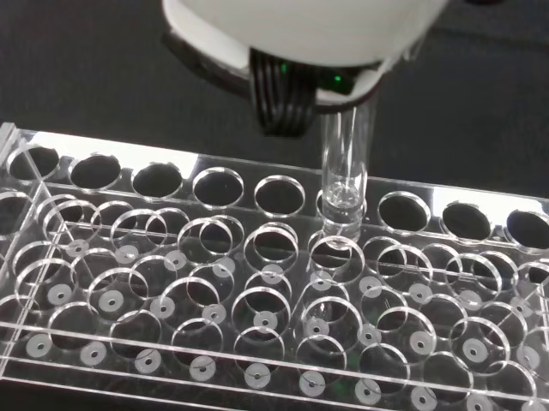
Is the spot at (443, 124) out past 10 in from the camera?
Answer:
Yes.
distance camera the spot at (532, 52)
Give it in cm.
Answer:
I'd say 37 cm.
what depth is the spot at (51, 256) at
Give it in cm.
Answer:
25 cm.
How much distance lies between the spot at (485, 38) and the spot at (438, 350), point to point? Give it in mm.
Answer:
That's roughly 243 mm.
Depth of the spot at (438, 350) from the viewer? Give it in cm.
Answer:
About 24 cm.
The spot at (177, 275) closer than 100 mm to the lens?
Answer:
No.
